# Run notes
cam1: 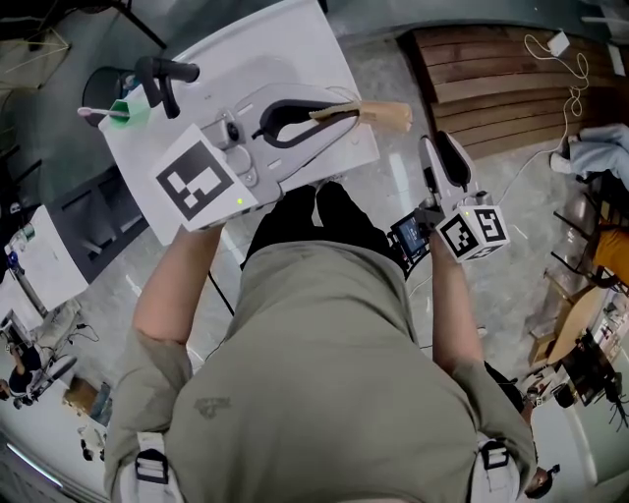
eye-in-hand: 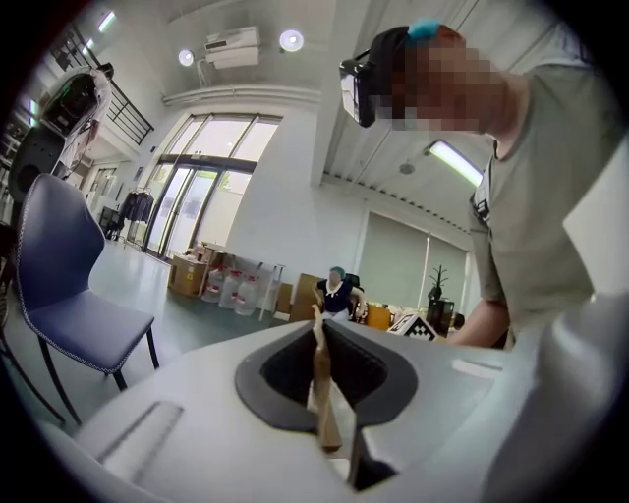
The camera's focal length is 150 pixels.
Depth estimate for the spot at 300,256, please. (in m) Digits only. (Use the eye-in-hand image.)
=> 2.48
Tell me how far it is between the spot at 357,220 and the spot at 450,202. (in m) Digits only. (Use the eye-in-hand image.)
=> 1.88
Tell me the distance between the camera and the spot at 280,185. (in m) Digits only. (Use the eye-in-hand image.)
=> 2.59
